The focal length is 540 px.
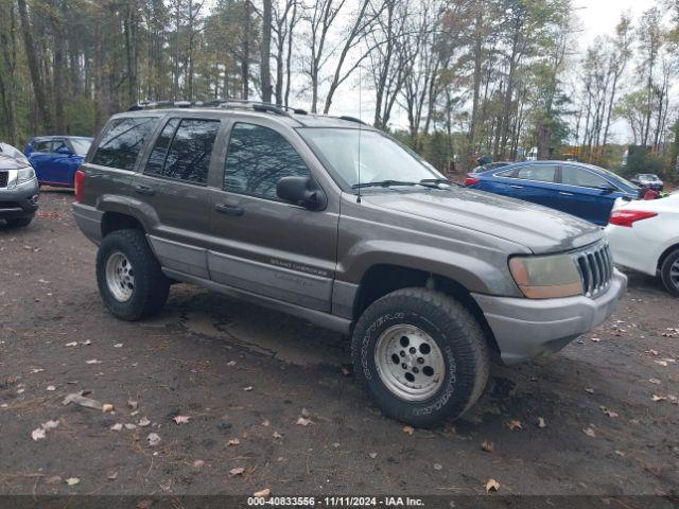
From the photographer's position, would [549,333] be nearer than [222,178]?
Yes

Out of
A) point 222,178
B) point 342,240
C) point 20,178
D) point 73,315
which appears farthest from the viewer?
point 20,178

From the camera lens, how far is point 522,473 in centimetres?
300

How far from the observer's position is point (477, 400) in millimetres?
3570

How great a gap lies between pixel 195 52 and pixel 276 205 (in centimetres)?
2459

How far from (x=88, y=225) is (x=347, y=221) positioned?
3.13 metres

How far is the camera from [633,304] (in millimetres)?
6582

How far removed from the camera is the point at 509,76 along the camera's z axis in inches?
1278

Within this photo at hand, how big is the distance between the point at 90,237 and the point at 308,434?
342 centimetres

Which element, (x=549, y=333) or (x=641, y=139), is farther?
(x=641, y=139)

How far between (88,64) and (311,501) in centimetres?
4939

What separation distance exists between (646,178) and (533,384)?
33.1 metres

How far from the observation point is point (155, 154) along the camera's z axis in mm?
4832

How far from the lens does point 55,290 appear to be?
20.4 feet

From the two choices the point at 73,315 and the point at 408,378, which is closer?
the point at 408,378

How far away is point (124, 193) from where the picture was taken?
4.96m

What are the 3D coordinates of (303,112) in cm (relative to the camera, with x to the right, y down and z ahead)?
(-31, -122, 467)

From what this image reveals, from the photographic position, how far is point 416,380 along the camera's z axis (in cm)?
344

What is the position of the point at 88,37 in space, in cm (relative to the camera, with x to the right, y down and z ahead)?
(-1700, -1470, 3672)

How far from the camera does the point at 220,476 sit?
2.87 m

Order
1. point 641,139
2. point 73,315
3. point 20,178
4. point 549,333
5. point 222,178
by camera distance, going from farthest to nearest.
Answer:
1. point 641,139
2. point 20,178
3. point 73,315
4. point 222,178
5. point 549,333

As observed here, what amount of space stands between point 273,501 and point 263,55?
1798 centimetres

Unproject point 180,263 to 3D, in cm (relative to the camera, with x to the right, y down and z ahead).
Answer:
(-136, 8, 464)
